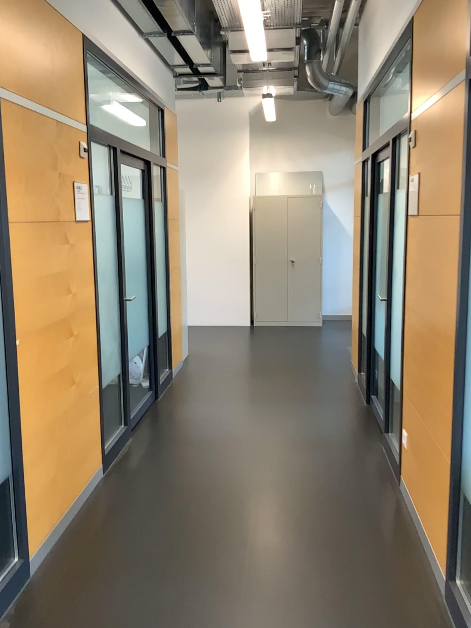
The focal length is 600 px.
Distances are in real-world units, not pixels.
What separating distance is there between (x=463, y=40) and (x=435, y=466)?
1832mm

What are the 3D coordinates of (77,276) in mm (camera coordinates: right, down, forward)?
(-869, -207, 3244)

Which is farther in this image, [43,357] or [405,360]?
[405,360]

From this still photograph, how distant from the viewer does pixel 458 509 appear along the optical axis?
2444mm

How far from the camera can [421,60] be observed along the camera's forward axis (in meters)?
2.85

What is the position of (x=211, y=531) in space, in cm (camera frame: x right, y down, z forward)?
(-12, 109, 304)

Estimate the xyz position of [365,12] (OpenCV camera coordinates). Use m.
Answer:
(1.01, -2.34, 4.59)

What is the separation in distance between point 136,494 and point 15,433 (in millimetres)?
1115

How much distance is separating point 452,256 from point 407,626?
144 cm

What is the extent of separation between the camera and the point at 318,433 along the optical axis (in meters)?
4.37

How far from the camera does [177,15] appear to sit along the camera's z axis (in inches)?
171

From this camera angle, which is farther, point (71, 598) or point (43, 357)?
point (43, 357)

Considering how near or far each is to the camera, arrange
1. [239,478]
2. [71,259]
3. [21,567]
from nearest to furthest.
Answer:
[21,567] → [71,259] → [239,478]

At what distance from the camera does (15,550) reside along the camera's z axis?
2.59 metres

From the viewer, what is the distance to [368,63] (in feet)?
15.3

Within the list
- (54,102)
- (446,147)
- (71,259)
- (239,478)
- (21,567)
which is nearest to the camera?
(446,147)

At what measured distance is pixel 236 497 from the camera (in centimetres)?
339

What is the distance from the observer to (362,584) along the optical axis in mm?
2600

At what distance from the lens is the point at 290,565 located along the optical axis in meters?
2.75

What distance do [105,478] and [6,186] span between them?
6.49ft

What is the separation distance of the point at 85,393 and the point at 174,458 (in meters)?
0.89

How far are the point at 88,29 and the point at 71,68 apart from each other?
1.85ft

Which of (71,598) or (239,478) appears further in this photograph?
(239,478)
